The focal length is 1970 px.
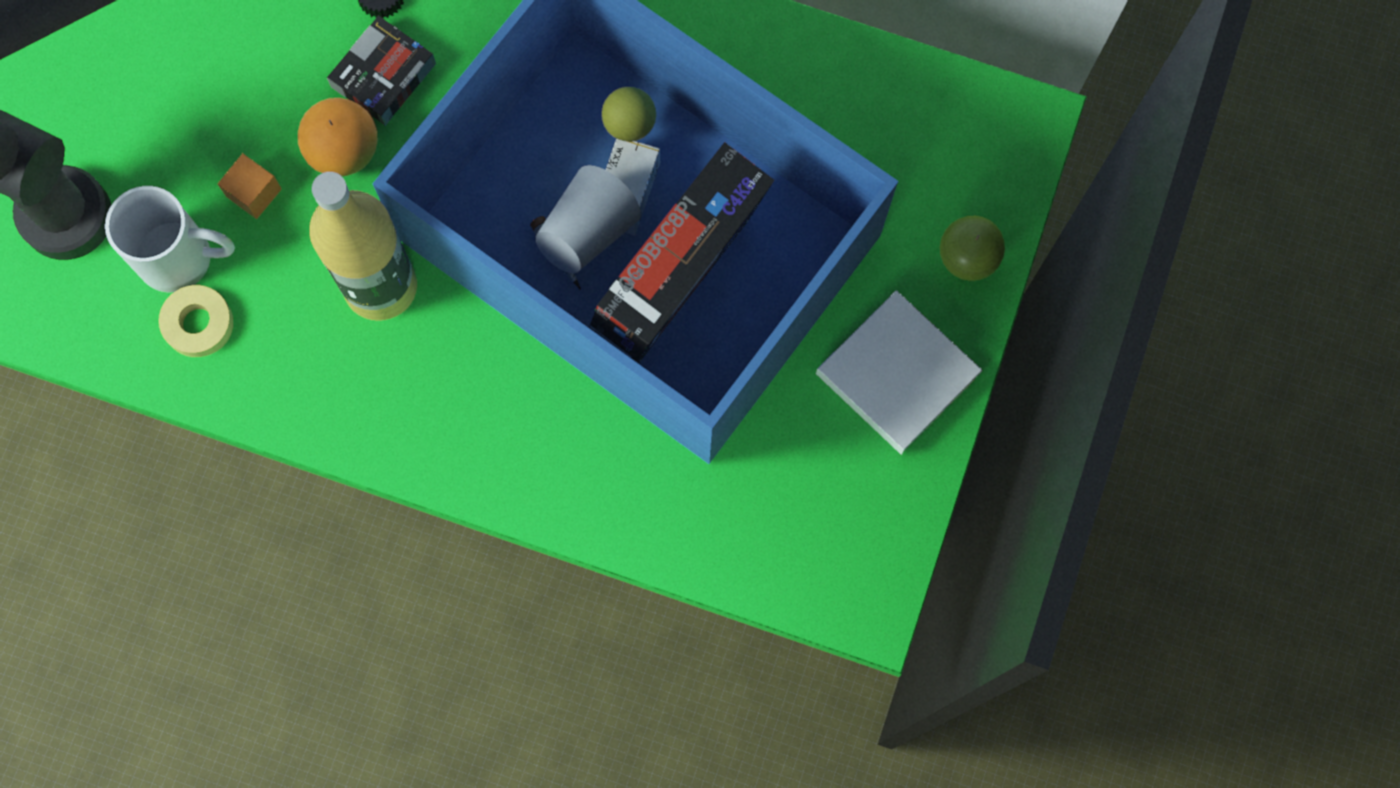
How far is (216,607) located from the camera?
106.10 inches

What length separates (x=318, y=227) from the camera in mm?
1814

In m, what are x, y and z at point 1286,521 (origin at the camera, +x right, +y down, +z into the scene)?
(0.815, 0.177, 2.737)

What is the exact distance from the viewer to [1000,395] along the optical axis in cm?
259.0

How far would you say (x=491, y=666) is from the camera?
105.52 inches

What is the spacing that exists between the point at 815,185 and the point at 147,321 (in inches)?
27.42

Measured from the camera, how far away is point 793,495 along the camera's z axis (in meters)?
1.978

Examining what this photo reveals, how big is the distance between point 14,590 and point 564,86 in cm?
117.3

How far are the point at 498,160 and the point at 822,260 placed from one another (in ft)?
1.159

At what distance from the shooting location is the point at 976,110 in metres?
2.074

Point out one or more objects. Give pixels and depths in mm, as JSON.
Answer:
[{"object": "bottle", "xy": [361, 249], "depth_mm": 1819}]

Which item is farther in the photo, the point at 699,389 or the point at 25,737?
the point at 25,737

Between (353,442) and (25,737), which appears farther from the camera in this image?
(25,737)

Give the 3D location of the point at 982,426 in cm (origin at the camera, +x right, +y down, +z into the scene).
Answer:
(38.9, 4.5, 271.4)

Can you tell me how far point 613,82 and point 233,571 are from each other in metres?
1.014

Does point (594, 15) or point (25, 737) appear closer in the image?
point (594, 15)

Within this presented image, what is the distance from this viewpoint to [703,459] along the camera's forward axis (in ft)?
6.502

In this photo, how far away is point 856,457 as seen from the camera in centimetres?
198.8
